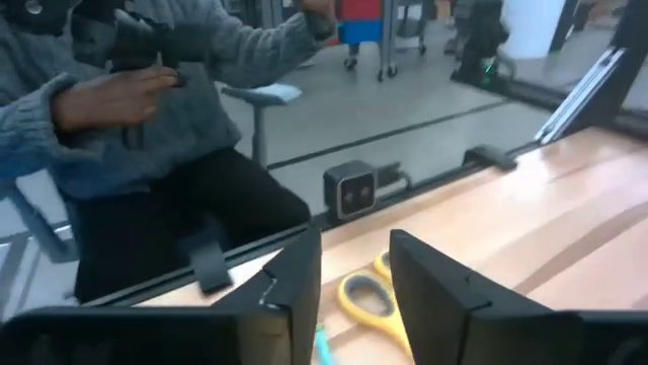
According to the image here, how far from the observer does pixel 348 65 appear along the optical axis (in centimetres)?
350.1

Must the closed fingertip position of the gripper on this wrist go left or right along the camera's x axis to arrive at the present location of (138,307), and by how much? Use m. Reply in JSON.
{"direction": "left", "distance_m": 0.031}

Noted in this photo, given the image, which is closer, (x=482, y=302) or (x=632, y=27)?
(x=482, y=302)

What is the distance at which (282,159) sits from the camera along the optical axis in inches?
80.26

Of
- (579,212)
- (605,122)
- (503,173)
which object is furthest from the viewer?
(605,122)

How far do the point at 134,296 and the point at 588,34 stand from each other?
16.548 ft

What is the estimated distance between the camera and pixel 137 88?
1.351ft

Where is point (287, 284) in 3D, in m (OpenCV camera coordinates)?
(-0.008, 0.020, 0.067)

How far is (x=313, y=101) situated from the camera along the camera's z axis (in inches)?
112.44

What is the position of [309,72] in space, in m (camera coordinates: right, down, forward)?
(-0.176, -1.228, 3.608)

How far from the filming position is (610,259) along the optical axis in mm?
278

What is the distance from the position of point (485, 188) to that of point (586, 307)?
156mm

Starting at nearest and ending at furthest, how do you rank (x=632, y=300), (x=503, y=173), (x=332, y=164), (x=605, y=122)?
1. (x=632, y=300)
2. (x=503, y=173)
3. (x=605, y=122)
4. (x=332, y=164)

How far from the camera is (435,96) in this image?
2896 mm

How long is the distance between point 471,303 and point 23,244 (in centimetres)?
186.6

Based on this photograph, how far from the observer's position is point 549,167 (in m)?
0.402

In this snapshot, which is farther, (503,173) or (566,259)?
(503,173)

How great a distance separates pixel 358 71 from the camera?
11.763 feet

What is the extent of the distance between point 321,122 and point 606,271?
2311 mm

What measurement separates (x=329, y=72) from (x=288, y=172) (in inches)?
81.32

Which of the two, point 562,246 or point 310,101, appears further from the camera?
point 310,101

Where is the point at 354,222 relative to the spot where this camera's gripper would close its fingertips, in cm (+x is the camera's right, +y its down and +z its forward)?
(1.9, 1.9, 21.7)

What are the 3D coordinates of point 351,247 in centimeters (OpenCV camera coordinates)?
(2.4, 5.7, 29.8)

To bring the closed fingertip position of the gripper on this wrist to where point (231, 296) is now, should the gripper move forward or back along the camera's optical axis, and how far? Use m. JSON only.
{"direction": "back", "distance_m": 0.047}

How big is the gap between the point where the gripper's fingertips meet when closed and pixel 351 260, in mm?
184

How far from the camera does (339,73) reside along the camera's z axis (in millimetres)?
3547

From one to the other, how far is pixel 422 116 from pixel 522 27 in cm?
195.6
